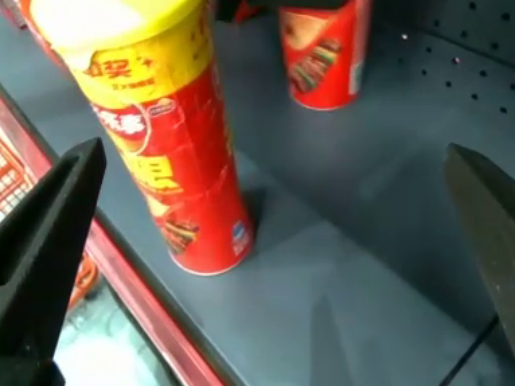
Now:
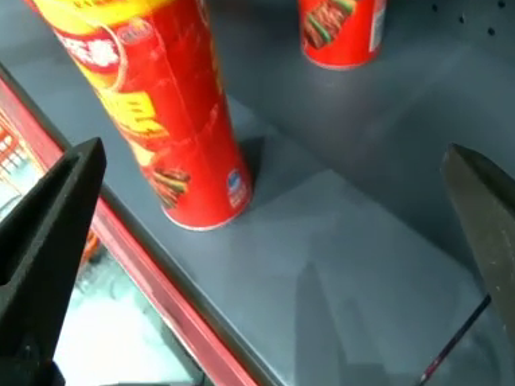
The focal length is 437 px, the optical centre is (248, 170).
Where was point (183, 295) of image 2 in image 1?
[187, 337]
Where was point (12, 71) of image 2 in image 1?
[30, 117]
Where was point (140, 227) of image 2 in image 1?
[147, 271]
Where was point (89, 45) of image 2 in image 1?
[121, 117]
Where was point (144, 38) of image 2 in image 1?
[168, 112]
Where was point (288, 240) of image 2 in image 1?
[287, 286]
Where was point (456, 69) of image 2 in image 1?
[444, 129]
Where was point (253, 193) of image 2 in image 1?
[254, 241]
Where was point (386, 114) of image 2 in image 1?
[379, 170]
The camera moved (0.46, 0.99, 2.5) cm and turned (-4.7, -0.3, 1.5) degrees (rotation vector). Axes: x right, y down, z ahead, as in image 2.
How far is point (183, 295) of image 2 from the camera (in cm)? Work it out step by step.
Same point in image 1: (187, 337)
Lens distortion: small
With the camera's turn undone = (187, 337) rotated by (4.7, 0.3, -1.5) degrees = (195, 298)
Parallax in x = 195 - 183 = 12 px
Pixels from centre = 195 - 248 = -53 px
Depth = (focal length · move right - pixels from centre · move ahead) / parallax = (437 · 0.46 - (-53) · 2.5) / 12 = (201.02 - (-132.5)) / 12 = 333.52 / 12 = 27.8 cm
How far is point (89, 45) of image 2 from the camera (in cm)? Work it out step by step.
Same point in image 1: (121, 117)
Lens distortion: small
With the camera's turn undone = (121, 117) rotated by (4.7, 0.3, -1.5) degrees = (120, 84)
Parallax in y = 84 - 45 = 39 px
Pixels from centre = 84 - 170 = -86 px
Depth = (focal length · move down - pixels from centre · move ahead) / parallax = (437 · 0.99 - (-86) · 2.5) / 39 = (432.63 - (-215)) / 39 = 647.63 / 39 = 16.6 cm
